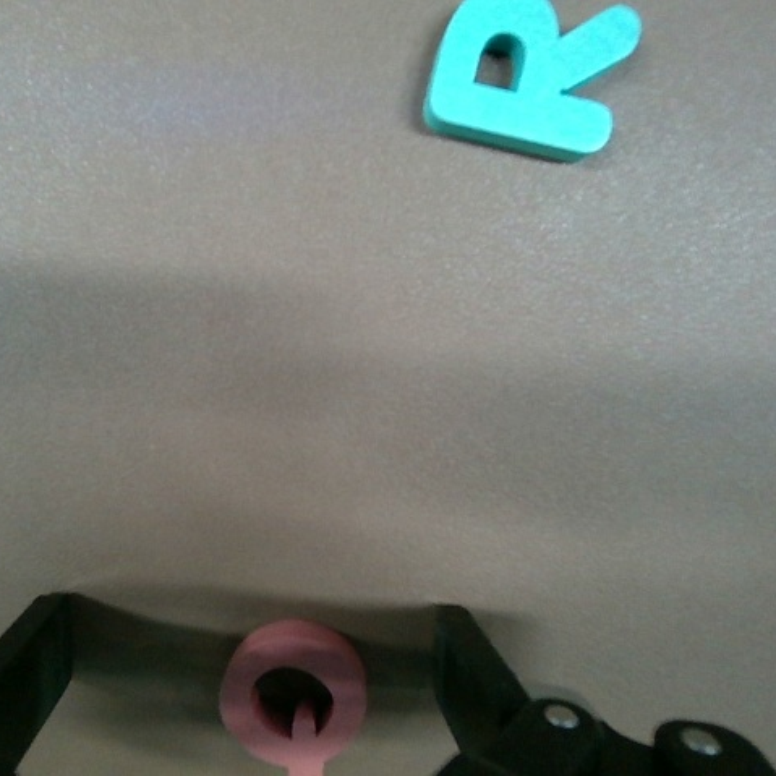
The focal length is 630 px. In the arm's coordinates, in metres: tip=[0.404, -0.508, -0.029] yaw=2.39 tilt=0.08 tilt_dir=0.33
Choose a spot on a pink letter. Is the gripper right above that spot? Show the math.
Pink letter: pixel (294, 703)
Going straight down, the gripper lands at: (255, 631)
Gap right in the picture ≈ 0.010 m
Gap up in the picture ≈ -0.005 m
Picture right, in the arm's axes = (cos(yaw), sin(yaw)) = (cos(2.39), sin(2.39)) = (-0.731, 0.683)
Picture up, in the arm's axes = (-sin(yaw), cos(yaw)) = (-0.683, -0.731)
Move = gap right * picture right + gap up * picture up = 0.010 * (-0.731, 0.683) + (-0.005) * (-0.683, -0.731) = (-0.004, 0.010) m
Goal = tip + move = (0.404, -0.508) + (-0.004, 0.010) = (0.400, -0.498) m
Length of the move = sqrt((-0.004)^2 + 0.010^2) = 0.011 m
Lined up (within 0.02 m)? 0.011 < 0.02, so yes
